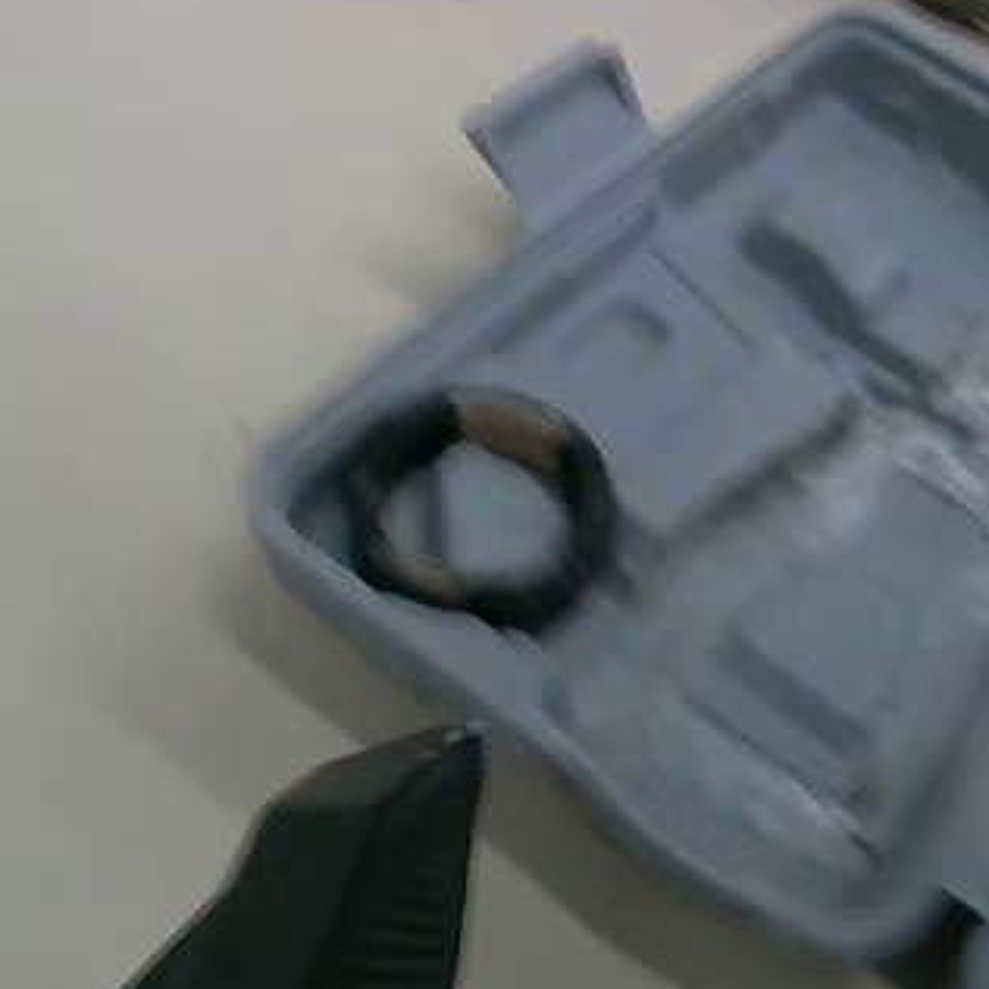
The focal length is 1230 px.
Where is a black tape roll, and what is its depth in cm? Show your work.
Position in the image: (514, 427)
Edge pixels: (347, 463), (611, 542)
Span in pixels = sqrt((611 - 347)^2 + (542 - 463)^2) = 276 px
Actual span: about 4.3 cm
Depth = focal length * actual span / span in pixels = 1230 * 4.3 / 276 = 19.2 cm
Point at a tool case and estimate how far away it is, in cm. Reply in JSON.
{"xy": [987, 464], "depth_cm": 23.0}
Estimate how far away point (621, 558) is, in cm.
20.1
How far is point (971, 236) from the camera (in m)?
0.264
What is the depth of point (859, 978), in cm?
18.0
